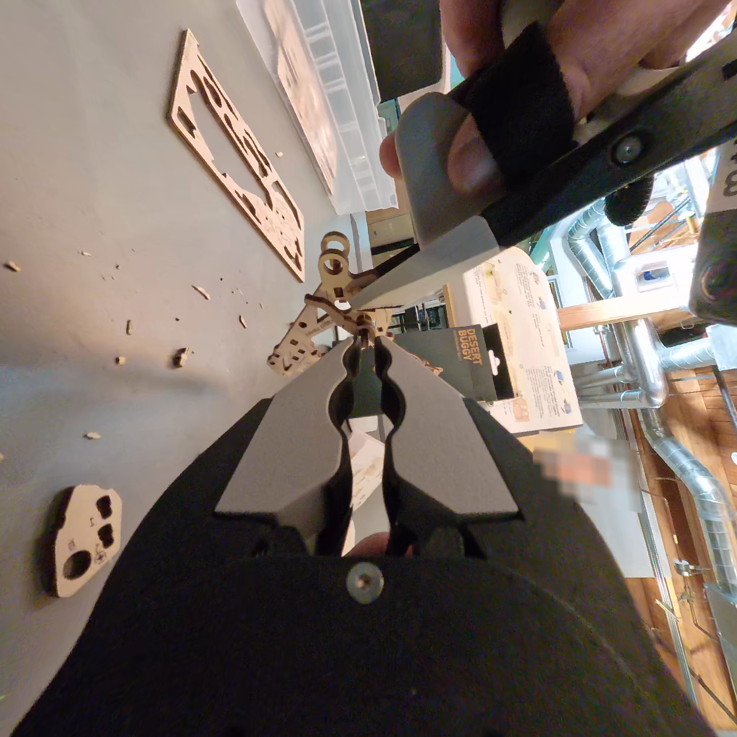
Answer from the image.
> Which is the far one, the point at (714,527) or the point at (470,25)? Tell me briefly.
Probably the point at (714,527).
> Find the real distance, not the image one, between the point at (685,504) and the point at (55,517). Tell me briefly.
That's roughly 466.9 centimetres.
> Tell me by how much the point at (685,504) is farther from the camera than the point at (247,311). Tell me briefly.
My estimate is 289.7 centimetres.
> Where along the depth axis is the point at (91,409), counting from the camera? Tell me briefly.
11.5 centimetres from the camera.
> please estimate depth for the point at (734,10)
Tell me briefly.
Roughly 210.9 centimetres.
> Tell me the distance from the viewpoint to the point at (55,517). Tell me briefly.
9.9 centimetres.
